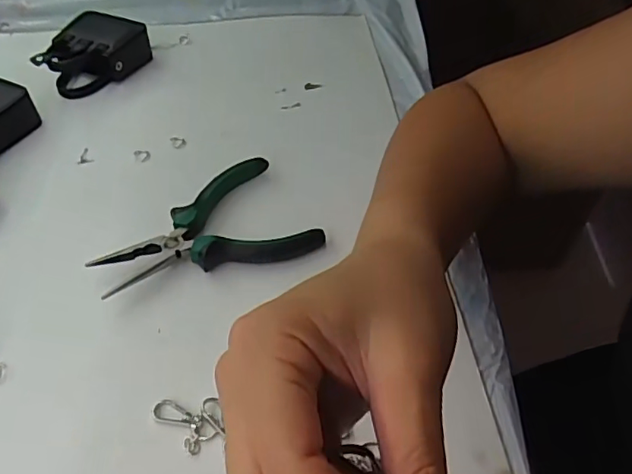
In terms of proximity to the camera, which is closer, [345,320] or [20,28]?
[345,320]

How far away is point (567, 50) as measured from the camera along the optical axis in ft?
1.039

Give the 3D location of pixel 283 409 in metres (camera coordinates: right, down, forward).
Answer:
(-0.009, 0.046, 0.148)

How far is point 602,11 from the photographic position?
682 millimetres

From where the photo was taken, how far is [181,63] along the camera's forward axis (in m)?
0.562

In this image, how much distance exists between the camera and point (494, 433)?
0.313 metres

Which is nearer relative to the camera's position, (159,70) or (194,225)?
(194,225)

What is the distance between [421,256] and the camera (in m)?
0.207

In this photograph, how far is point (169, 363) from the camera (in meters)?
0.337

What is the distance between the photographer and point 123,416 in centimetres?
31.3

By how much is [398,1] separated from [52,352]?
20.74 inches

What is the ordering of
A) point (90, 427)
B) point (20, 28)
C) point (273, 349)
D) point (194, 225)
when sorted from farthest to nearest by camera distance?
1. point (20, 28)
2. point (194, 225)
3. point (90, 427)
4. point (273, 349)

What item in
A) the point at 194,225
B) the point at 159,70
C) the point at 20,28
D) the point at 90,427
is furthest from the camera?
the point at 20,28

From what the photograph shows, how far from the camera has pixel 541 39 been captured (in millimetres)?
684

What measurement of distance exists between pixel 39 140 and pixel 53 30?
20.2cm

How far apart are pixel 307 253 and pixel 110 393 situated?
0.157m

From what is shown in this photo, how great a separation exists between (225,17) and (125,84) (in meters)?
0.158

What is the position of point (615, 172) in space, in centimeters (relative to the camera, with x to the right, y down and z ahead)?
(16.6, -3.5, 31.1)

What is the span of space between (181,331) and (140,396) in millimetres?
50

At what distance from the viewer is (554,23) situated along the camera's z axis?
672 mm

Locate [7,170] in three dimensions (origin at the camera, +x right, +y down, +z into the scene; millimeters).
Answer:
(-253, -54, 444)

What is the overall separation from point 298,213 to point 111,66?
23.5 centimetres
